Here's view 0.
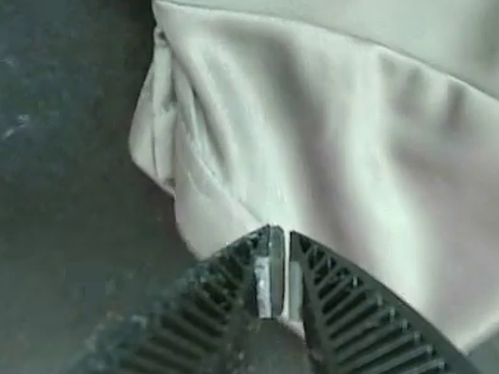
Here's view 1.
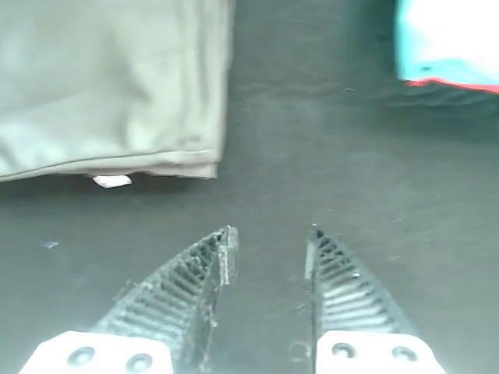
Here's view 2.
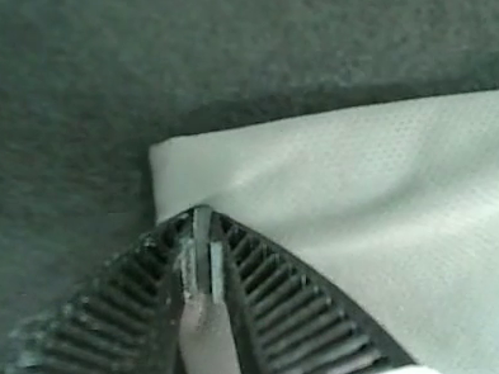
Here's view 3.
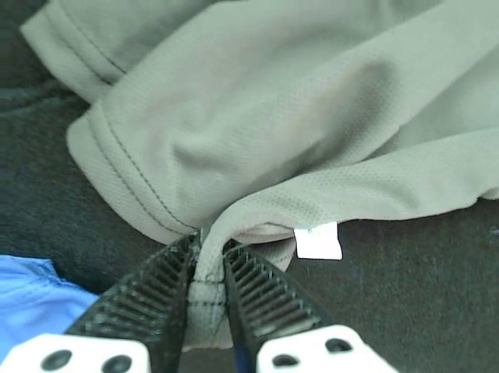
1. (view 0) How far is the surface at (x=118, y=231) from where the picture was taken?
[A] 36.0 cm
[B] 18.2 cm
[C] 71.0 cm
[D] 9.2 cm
[B] 18.2 cm
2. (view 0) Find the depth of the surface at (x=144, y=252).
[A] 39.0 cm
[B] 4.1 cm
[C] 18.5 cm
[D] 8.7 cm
[C] 18.5 cm
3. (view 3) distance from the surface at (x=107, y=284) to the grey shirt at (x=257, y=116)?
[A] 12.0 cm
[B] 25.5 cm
[A] 12.0 cm
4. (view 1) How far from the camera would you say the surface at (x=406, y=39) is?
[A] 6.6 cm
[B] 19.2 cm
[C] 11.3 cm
[B] 19.2 cm
